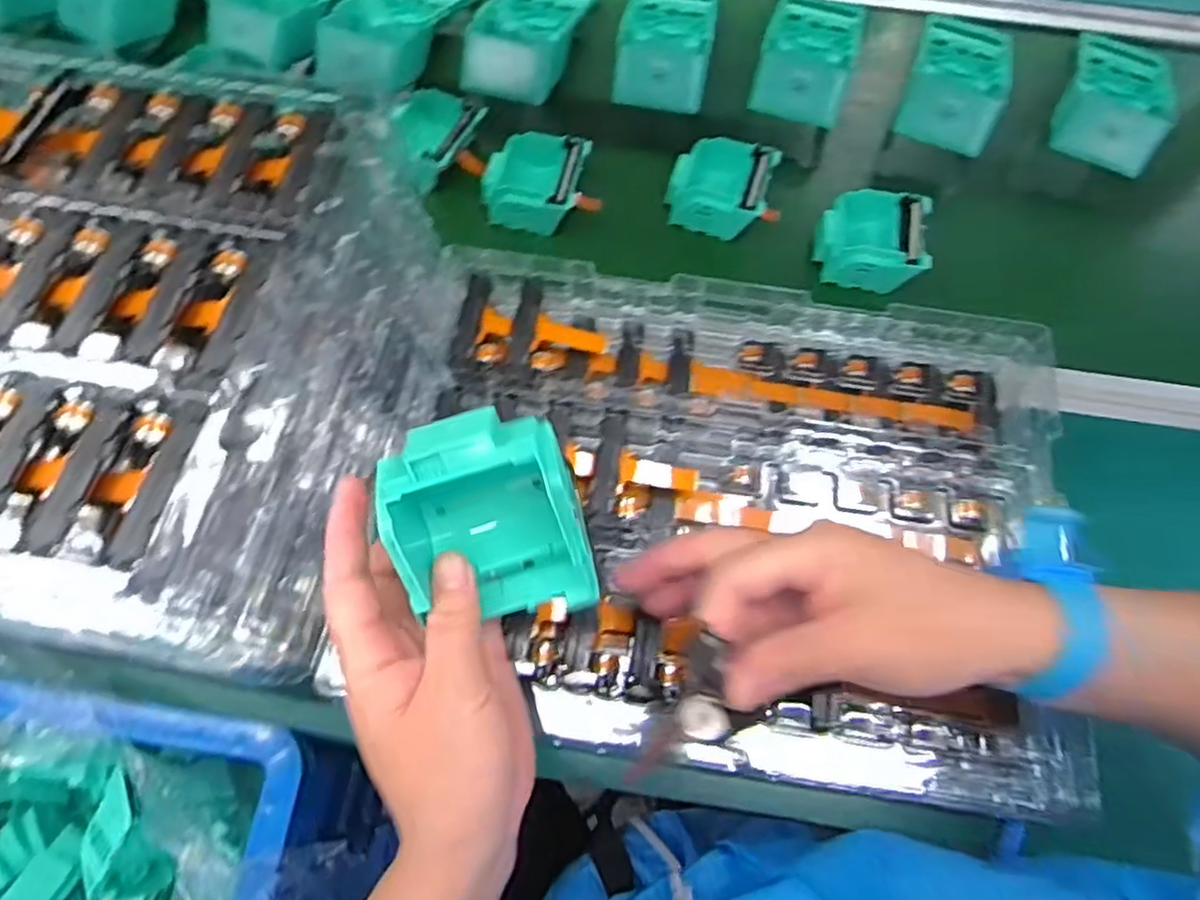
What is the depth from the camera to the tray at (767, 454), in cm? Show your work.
Edge pixels: (437, 415), (1059, 415)
Physical span across the line of sight ~ 36.2 cm
Span in the image = 1059 - 437 = 622 px
Focal length ~ 690 px
Depth = focal length * physical span / span in the image = 690 * 36.2 / 622 = 40.2 cm
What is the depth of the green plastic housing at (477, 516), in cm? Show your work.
Edge pixels: (373, 512), (583, 512)
Physical span across the line of sight ~ 8.4 cm
Span in the image = 583 - 373 = 210 px
Depth = focal length * physical span / span in the image = 690 * 8.4 / 210 = 27.6 cm
